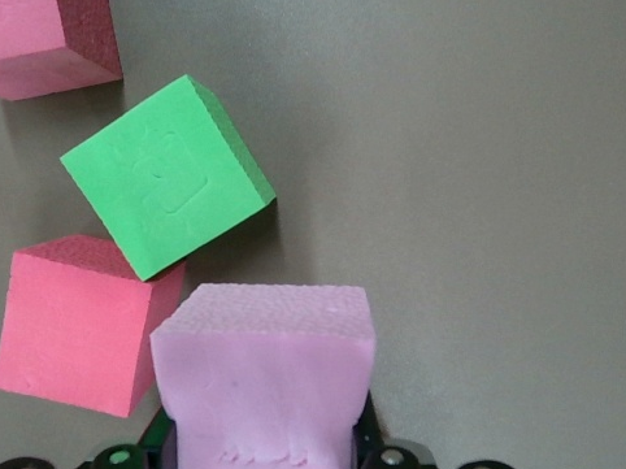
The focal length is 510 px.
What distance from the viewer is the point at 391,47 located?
25.2cm

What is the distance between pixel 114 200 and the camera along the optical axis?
199 millimetres

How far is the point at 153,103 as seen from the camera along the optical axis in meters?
0.195

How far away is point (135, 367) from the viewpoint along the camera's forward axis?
210mm

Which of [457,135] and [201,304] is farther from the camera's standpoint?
[457,135]

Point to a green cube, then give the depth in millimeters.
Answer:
(168, 178), 199 millimeters

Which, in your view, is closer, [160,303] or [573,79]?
[160,303]

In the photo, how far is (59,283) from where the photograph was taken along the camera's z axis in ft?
0.672

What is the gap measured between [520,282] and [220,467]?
0.194 meters

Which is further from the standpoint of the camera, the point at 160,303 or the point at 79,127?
the point at 79,127

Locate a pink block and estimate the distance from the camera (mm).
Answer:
[264, 380], 131 mm

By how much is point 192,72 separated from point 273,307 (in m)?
0.154

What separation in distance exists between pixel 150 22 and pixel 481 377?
25.4 centimetres

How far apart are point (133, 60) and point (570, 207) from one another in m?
0.236

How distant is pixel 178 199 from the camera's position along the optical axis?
20.0 cm

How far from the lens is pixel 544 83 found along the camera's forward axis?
0.256 m

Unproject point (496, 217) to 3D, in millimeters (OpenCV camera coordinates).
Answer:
(95, -9, 264)

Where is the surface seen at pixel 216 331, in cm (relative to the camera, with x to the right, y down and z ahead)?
(-2.5, 2.5, 12.9)

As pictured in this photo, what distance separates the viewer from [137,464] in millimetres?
111
